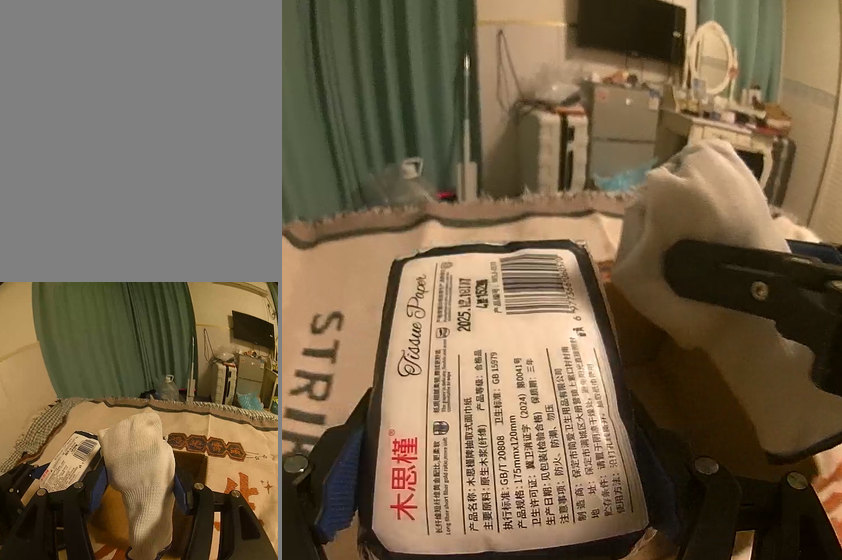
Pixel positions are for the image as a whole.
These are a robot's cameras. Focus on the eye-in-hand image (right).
Find which of the white tissue pack at [502, 392] and pixel [637, 130] lies farther from the camera. Pixel [637, 130]
Is pixel [499, 41] further away from the camera than pixel [321, 340]? Yes or no? Yes
How far does the camera sit from pixel [500, 37]? 1.58m
Say how far the white tissue pack at [502, 392] is from pixel [321, 340]. 0.31m
is pixel [282, 187] further away than 2.2m from cam
Yes or no? No
Need to know the nearer one: pixel [349, 456] or pixel [561, 35]. Pixel [349, 456]
